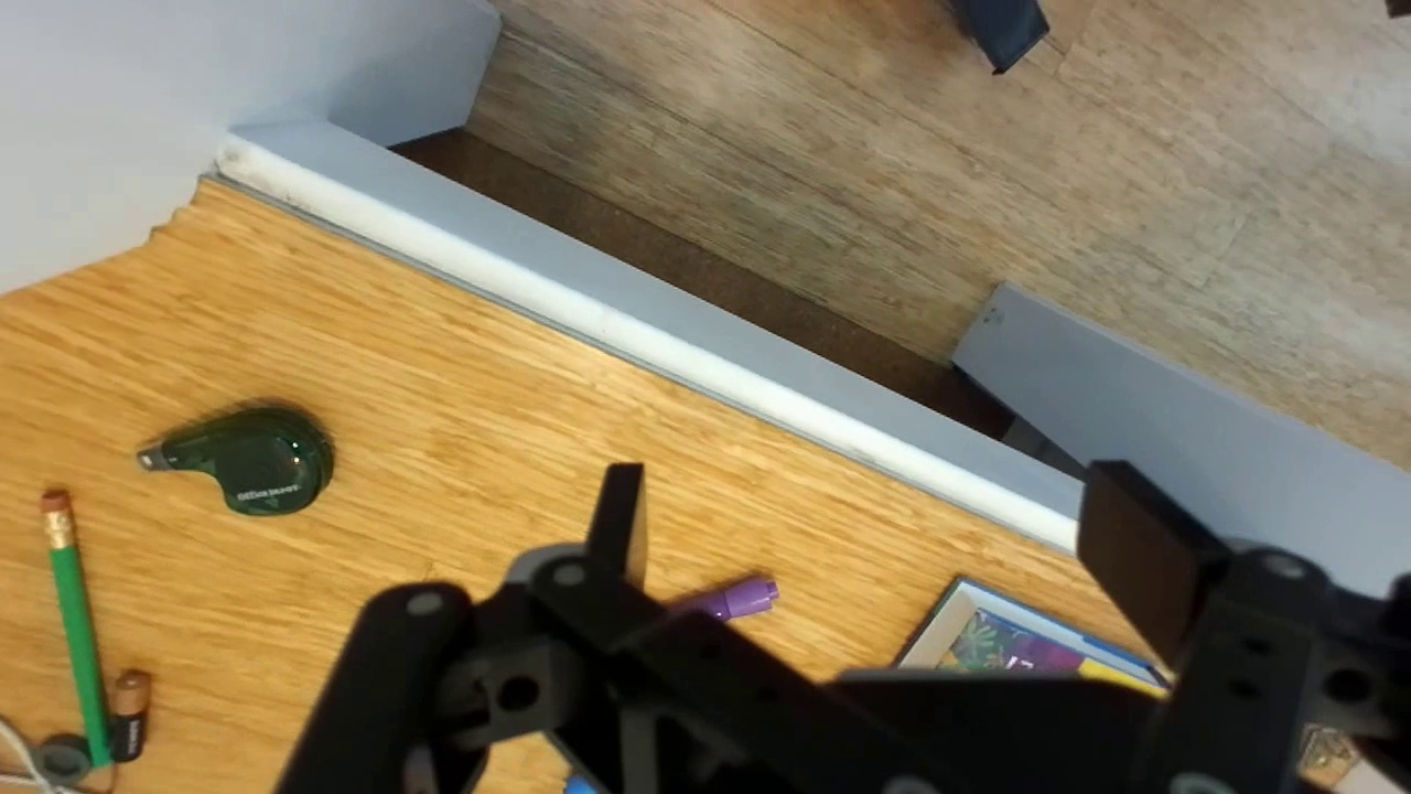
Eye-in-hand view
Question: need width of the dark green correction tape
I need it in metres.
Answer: 0.047

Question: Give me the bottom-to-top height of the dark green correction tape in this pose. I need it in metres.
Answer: 0.023

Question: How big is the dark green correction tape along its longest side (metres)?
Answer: 0.088

